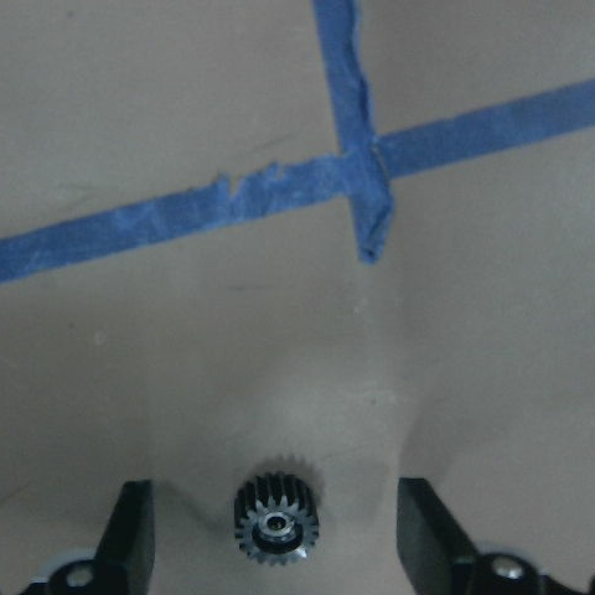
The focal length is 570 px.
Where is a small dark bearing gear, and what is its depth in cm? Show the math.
Location: (277, 523)
Endpoints: (272, 474), (280, 563)
Size in pixels = sqrt((280 - 272)^2 + (563 - 474)^2) = 89 px
Physical size ≈ 2.3 cm
Distance = focal length * physical size / size in pixels = 570 * 2.3 / 89 = 14.7 cm
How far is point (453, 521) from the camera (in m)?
0.127
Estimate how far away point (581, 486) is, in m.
0.157
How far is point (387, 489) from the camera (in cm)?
15.5
